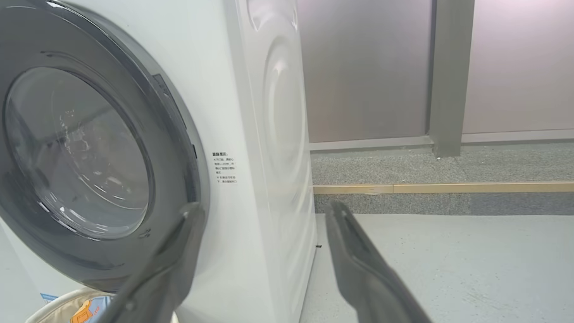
At what distance from the camera does point x=187, y=155 appear, in inches? A rough figure will do. Tell me briefly.
15in, roughly.
Could you estimate how much farther the wooden edge strip at pixel x=490, y=187 is from the camera than the white washing machine at pixel x=255, y=128, in inches? A rough figure will do. Tell me briefly.
Just about 22in.
Depth reading at point x=504, y=118, in inches? A rough figure will do. Answer in a sentence.
I'd say 48in.
What's nearer the camera in this picture, point x=84, y=43 or point x=361, y=45? Tell me briefly.
Should be point x=84, y=43.
